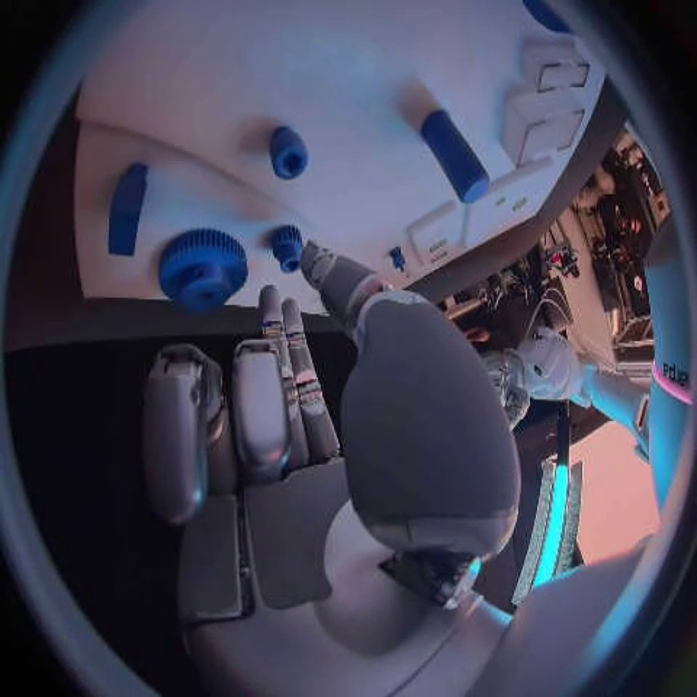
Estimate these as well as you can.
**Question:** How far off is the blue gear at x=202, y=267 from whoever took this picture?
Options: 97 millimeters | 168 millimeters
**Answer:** 97 millimeters

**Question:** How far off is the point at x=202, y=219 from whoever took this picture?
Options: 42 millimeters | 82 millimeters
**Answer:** 82 millimeters

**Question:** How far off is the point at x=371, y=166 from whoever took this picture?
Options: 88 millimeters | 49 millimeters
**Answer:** 88 millimeters

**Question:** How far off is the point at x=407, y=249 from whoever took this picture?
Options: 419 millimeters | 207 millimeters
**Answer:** 207 millimeters

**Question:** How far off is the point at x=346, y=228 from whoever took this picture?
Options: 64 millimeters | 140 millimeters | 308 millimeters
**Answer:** 140 millimeters

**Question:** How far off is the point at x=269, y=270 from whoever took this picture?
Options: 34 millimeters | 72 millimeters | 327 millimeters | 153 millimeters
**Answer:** 153 millimeters

